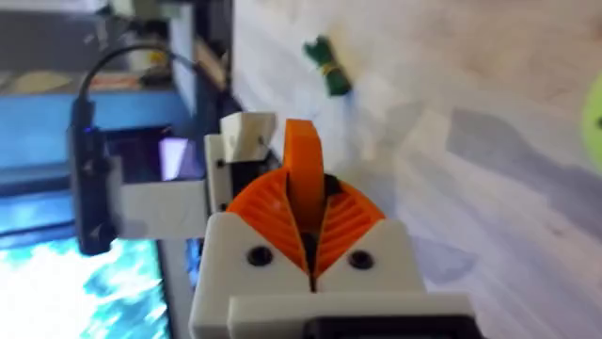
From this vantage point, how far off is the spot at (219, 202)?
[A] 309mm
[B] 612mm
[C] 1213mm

[A] 309mm

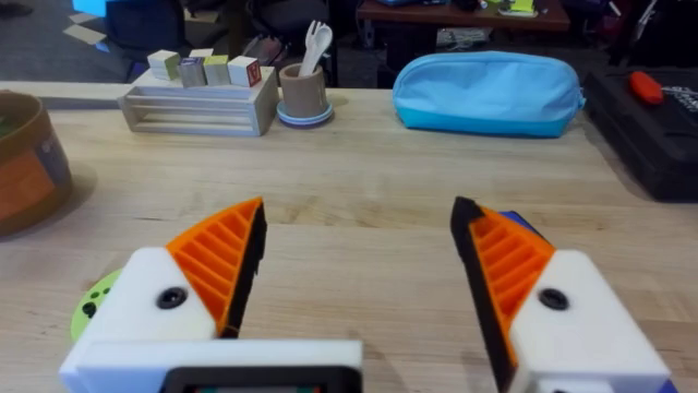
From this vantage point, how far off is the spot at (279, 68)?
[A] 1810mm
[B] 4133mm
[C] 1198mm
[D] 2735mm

[D] 2735mm

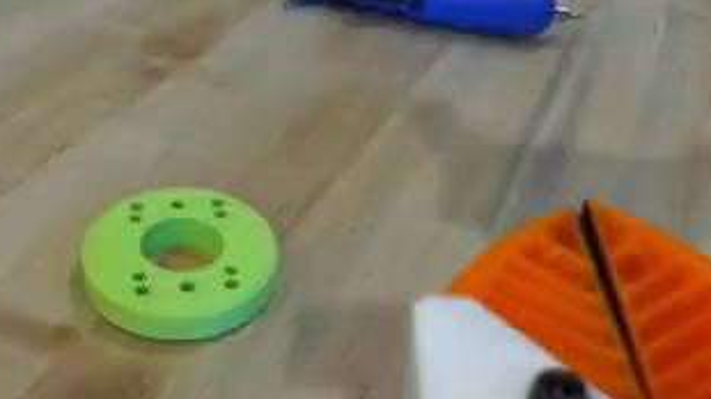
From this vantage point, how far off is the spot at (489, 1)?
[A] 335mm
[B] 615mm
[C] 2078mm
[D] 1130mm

[B] 615mm

